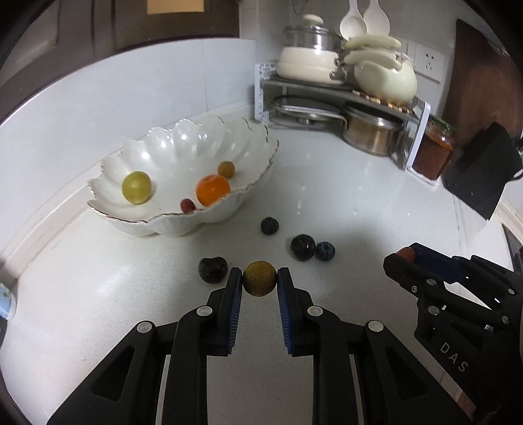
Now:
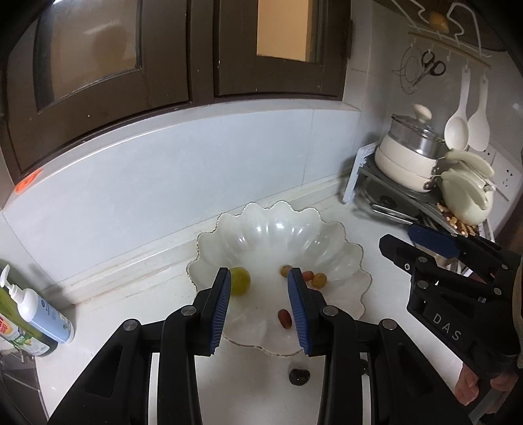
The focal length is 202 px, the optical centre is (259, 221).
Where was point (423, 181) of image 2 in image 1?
[328, 72]
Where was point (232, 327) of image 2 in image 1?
hidden
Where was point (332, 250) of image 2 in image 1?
[238, 144]
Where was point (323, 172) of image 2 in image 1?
[229, 97]
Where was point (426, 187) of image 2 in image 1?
[333, 76]
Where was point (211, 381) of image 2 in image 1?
[116, 301]
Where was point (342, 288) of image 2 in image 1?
[253, 169]
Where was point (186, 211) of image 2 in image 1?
[94, 144]
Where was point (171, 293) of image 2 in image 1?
[87, 227]
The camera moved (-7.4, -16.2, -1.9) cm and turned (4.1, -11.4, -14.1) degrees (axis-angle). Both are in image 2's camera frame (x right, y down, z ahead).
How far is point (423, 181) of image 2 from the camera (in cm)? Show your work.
Same point in image 1: (328, 72)
Lens distortion: too large to triangulate
Estimated depth ≈ 32.9 cm
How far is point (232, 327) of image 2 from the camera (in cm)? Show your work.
Same point in image 1: hidden, so can't triangulate
Estimated depth ≈ 25.0 cm
